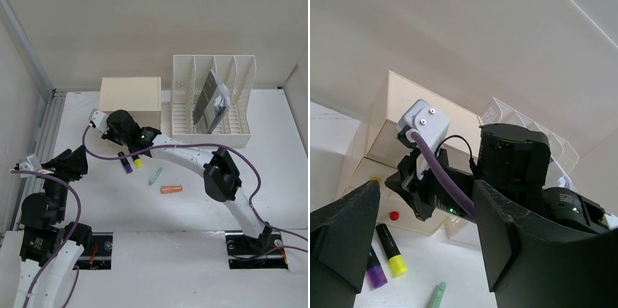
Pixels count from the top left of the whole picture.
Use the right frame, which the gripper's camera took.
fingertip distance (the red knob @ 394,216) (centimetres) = 37
